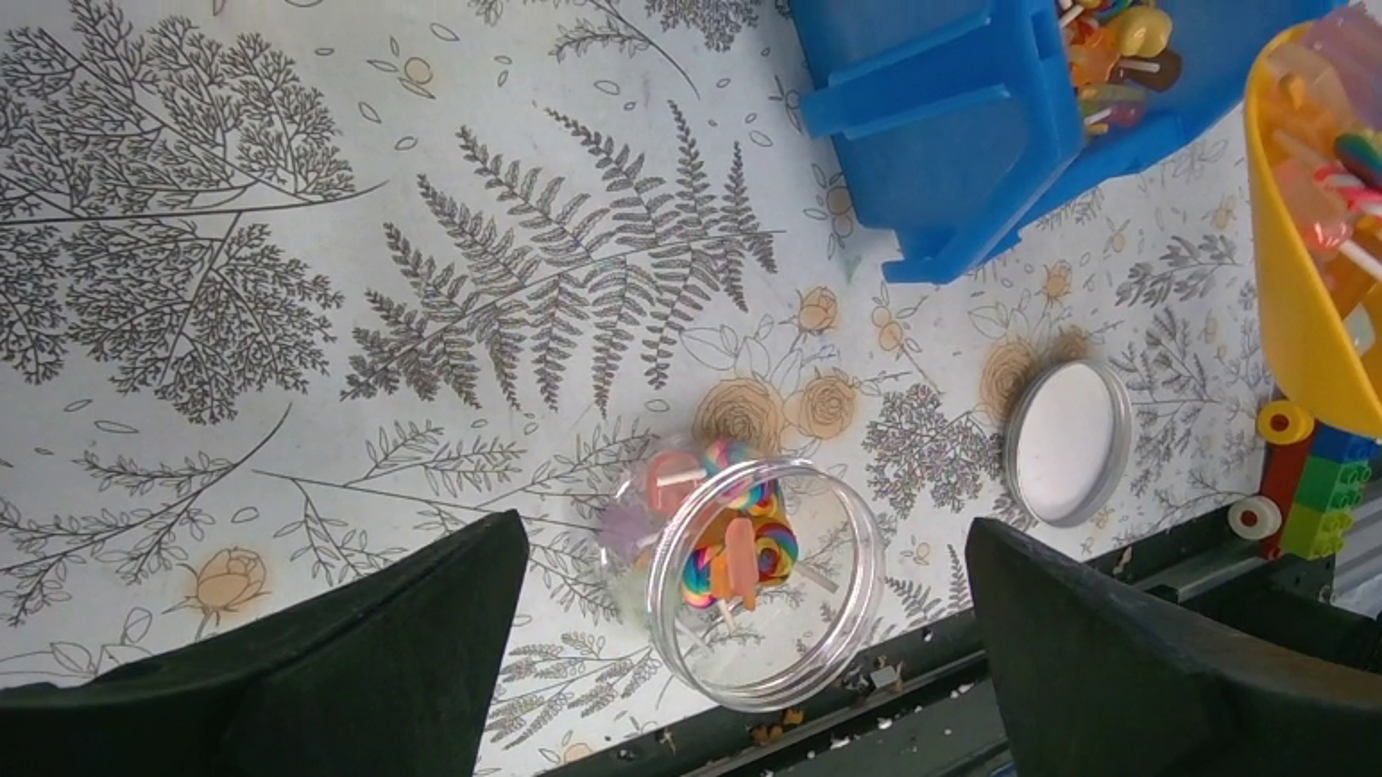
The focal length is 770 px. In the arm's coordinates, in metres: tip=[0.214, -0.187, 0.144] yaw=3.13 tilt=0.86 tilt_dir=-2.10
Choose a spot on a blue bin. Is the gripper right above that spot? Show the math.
Blue bin: at (956, 142)
Where the gripper would land: (550, 439)
Error right in the image: about 0.108 m
Error up in the image: about 0.094 m
Image right, in the arm's axes = (cos(yaw), sin(yaw)) = (cos(3.13), sin(3.13)) = (-1.000, 0.012)
Image up, in the arm's axes = (-sin(yaw), cos(yaw)) = (-0.012, -1.000)
Move = error right * image right + error up * image up = 0.108 * (-1.000, 0.012) + 0.094 * (-0.012, -1.000) = (-0.109, -0.093) m
New position = tip + move = (0.214, -0.187) + (-0.109, -0.093) = (0.105, -0.280) m
Length of the move = sqrt((-0.109)^2 + (-0.093)^2) = 0.143 m
Lined up (within 0.02 m)? 0.143 >= 0.02, so no
